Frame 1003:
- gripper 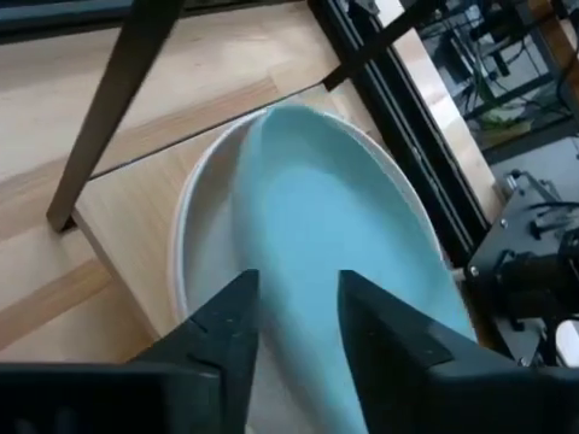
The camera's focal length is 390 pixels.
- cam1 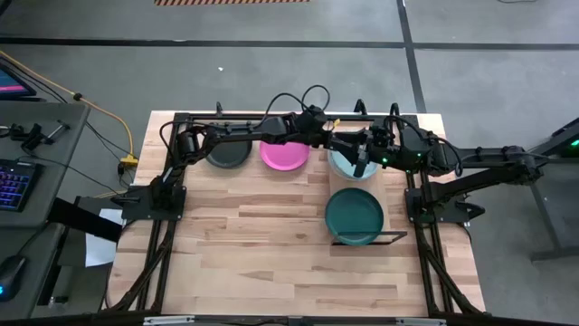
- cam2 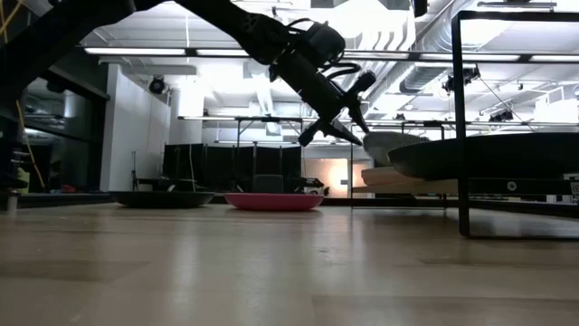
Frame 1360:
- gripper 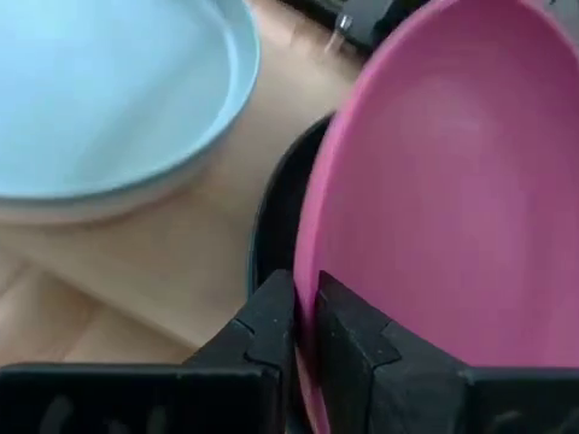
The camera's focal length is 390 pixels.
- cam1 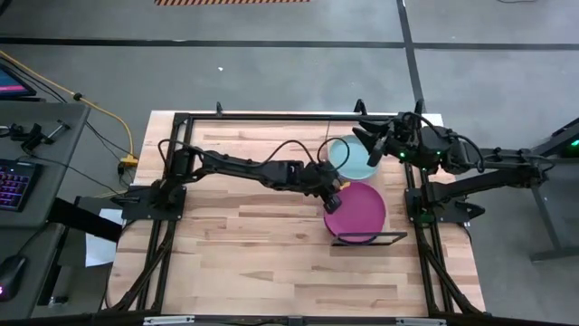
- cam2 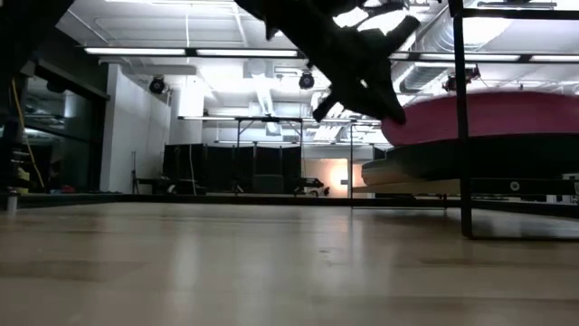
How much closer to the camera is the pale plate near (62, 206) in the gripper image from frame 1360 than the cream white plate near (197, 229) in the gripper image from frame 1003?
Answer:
35 mm
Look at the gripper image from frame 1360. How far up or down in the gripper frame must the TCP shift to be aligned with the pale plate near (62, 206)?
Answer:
10 mm up
